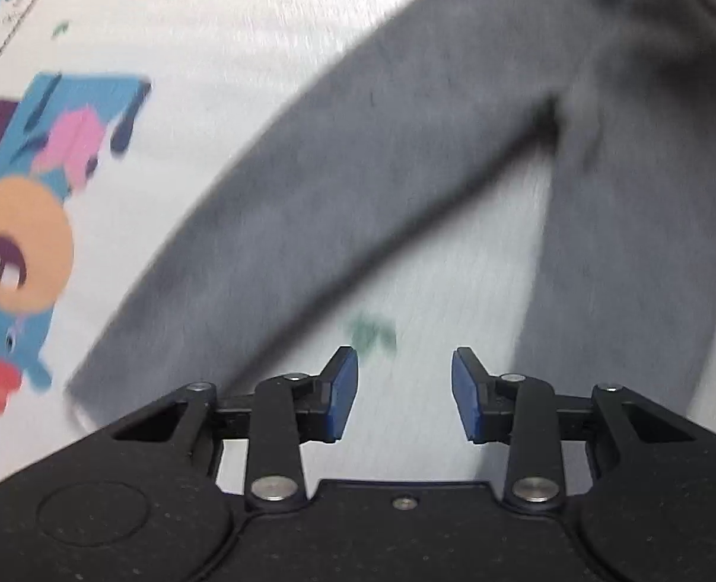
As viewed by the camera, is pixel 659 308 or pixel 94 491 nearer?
pixel 94 491

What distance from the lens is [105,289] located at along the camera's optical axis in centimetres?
22.4

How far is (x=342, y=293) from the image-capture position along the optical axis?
0.203 m

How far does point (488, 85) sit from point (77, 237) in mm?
258

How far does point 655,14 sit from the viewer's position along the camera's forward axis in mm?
203

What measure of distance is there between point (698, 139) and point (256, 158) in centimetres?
25.2

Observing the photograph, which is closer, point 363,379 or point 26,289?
point 363,379

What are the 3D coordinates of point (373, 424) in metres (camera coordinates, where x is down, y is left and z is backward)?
(0.060, -0.006, -0.192)

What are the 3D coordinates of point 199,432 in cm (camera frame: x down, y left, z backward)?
(2.8, 3.1, -8.0)

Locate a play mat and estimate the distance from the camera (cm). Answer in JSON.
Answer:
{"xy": [261, 23], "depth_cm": 24.1}

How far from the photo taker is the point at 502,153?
0.668 feet

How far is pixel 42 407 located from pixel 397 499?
10.33 inches

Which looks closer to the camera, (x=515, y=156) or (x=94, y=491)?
(x=94, y=491)

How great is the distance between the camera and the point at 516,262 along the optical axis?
0.194 metres

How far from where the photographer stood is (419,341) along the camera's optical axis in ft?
0.639

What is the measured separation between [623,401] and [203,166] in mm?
224

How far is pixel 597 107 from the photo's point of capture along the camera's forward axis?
20.0 cm

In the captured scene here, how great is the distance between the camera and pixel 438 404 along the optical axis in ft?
0.620
